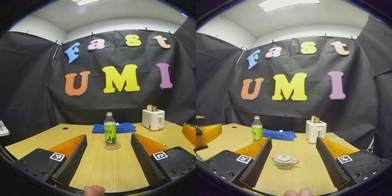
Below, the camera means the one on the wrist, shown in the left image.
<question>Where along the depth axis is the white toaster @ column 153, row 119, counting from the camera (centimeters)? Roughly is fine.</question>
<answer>49 cm.</answer>
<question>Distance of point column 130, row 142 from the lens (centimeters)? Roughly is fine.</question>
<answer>39 cm.</answer>
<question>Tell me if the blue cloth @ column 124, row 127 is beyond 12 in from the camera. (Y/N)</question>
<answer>Y.</answer>
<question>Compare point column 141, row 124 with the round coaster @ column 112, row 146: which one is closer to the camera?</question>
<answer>The round coaster @ column 112, row 146.</answer>
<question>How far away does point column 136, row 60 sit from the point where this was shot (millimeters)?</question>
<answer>746 mm.</answer>
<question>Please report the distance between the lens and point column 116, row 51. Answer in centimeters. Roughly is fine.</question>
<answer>81 cm.</answer>
